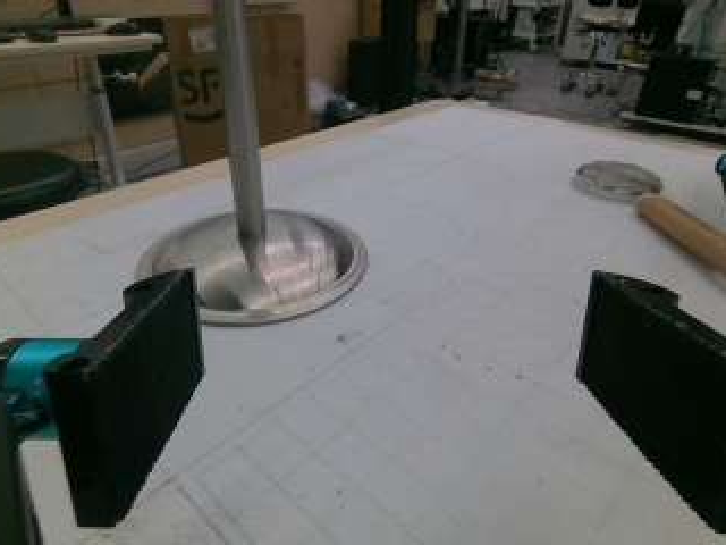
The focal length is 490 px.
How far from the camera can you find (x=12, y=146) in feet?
5.316

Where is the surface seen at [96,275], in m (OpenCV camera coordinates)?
(-0.170, 0.002, 0.306)

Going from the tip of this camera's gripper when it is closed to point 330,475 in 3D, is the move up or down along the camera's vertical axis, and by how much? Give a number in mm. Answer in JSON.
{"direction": "down", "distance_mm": 72}

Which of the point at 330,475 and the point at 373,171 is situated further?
the point at 373,171

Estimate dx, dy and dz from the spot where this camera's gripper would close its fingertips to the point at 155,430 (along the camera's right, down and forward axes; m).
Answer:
(-0.039, 0.019, -0.034)

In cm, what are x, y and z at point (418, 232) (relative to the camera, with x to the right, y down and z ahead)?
(4.0, -2.9, 36.6)

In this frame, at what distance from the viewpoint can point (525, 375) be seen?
24.2cm

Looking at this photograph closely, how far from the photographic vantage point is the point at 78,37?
1384mm

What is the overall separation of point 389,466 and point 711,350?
144mm

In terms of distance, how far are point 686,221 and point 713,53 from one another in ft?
10.277

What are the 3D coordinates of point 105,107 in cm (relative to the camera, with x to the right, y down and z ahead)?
(-92.7, -59.2, 172.4)

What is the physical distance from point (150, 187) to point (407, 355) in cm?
30.4

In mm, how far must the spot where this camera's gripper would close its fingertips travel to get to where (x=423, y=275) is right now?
206

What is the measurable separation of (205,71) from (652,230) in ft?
5.700

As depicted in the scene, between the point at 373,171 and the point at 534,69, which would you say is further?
the point at 534,69

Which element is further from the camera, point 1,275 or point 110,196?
point 110,196

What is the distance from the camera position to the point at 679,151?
0.548 meters

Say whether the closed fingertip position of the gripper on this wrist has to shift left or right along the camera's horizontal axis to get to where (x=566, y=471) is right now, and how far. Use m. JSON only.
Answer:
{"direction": "right", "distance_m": 0.075}

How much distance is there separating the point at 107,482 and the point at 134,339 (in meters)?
0.020

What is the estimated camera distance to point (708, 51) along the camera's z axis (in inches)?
108.47

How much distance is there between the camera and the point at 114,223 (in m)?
0.371

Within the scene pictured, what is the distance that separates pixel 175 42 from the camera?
167.2cm

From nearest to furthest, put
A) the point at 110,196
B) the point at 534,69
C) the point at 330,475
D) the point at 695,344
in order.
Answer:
the point at 695,344
the point at 330,475
the point at 110,196
the point at 534,69

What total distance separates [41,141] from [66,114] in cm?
12.9

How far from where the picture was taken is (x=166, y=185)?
43.8 cm

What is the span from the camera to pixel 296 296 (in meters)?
0.285

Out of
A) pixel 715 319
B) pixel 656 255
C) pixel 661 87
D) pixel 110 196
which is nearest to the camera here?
pixel 715 319
